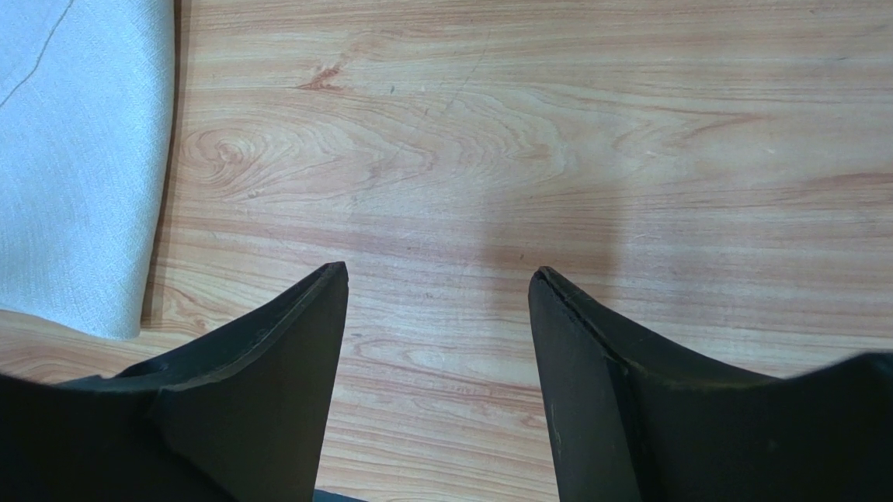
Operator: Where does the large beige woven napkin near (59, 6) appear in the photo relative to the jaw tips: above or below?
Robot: Above.
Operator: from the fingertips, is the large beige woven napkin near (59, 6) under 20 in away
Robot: Yes.
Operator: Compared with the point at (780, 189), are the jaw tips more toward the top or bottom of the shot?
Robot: Bottom.
